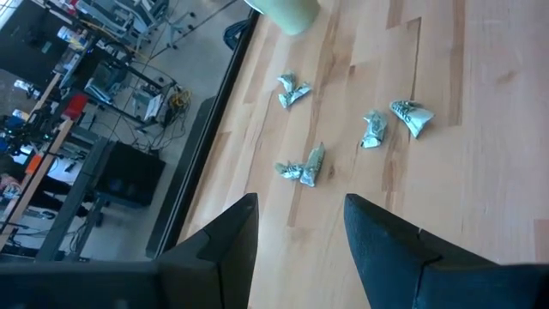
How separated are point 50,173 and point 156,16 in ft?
8.445

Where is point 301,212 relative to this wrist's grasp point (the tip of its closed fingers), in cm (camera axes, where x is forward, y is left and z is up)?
(21.3, -1.8, -4.5)

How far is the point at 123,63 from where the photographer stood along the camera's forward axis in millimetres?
3187

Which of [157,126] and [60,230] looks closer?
[60,230]

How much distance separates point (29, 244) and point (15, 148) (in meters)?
0.910

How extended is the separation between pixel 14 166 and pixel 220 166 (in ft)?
9.072

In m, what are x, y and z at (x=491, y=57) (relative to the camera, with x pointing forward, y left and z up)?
(0.253, -0.197, 0.091)

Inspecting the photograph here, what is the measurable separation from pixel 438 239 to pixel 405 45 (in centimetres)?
31.8

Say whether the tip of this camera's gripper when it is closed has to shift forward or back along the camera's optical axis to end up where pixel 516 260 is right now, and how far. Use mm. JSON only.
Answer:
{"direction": "forward", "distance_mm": 77}

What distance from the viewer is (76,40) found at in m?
2.562

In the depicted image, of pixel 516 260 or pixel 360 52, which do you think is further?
pixel 360 52

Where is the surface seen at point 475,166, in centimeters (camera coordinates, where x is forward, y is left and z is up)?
(22.5, -16.3, -0.8)

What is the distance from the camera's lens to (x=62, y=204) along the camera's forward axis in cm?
237.2

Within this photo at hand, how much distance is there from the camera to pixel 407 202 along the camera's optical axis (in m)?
0.250

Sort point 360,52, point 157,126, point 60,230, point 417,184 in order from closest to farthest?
point 417,184 → point 360,52 → point 60,230 → point 157,126

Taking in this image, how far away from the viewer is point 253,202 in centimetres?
9.8

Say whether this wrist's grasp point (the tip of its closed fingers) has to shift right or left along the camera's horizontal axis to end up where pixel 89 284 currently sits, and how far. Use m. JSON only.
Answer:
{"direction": "left", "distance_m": 0.034}

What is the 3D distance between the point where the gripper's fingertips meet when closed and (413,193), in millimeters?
180

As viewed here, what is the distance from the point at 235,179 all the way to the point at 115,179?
7.888 ft

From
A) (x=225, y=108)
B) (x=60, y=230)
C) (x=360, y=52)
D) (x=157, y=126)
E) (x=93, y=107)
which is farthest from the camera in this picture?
(x=93, y=107)

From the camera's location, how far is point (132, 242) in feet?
8.174

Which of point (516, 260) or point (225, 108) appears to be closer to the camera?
point (516, 260)

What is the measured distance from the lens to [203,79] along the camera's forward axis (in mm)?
2984

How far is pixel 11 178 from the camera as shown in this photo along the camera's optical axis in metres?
2.265

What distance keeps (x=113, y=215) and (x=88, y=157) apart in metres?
0.871

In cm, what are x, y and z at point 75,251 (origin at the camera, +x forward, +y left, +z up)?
(269.8, 198.3, -92.2)

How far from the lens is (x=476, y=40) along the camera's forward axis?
26.9cm
